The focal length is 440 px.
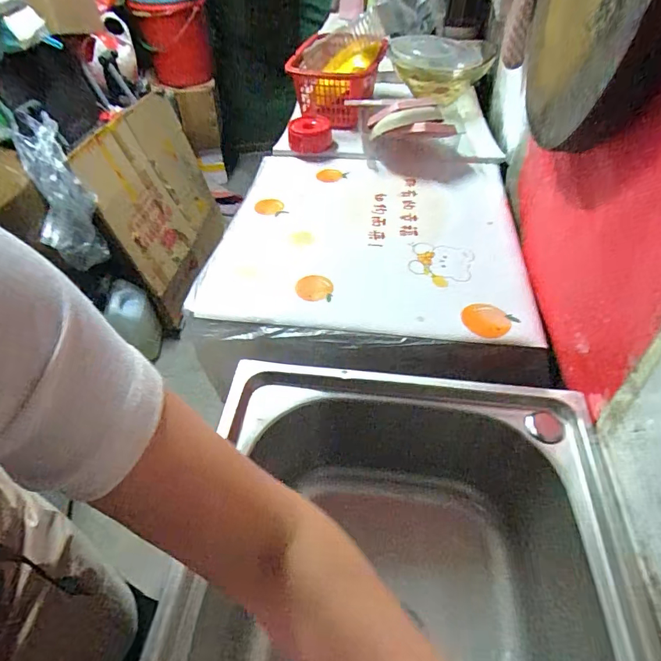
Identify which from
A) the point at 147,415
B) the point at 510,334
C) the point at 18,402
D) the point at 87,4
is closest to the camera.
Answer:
the point at 18,402

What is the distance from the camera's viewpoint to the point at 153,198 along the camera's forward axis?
5.110 feet

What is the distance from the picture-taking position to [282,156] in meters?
0.929

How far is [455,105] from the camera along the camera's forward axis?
1.092 meters

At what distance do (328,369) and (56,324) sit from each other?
350 mm

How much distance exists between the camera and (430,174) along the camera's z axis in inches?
37.18

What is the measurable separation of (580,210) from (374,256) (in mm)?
295

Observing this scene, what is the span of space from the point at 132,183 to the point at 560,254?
1410 millimetres

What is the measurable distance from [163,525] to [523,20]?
988 mm

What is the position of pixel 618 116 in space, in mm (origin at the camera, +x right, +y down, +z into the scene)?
(288, -214, 439)

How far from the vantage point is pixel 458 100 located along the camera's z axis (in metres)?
1.077

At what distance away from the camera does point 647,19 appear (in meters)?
0.357

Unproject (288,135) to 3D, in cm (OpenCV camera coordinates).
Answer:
(-8.9, -41.9, 94.3)

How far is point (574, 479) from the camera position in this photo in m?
0.464

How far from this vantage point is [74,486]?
201 mm

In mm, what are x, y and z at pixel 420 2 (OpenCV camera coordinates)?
(258, -938, 1255)

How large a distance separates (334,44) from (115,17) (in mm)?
1041

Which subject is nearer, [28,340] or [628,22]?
[28,340]

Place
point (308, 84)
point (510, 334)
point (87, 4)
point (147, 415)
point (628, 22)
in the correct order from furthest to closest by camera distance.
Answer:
1. point (87, 4)
2. point (308, 84)
3. point (510, 334)
4. point (628, 22)
5. point (147, 415)

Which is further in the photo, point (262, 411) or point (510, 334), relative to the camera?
point (510, 334)

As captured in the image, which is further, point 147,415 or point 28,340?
point 147,415

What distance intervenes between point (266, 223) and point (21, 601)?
1.968 ft

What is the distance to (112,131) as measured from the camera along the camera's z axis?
1479mm
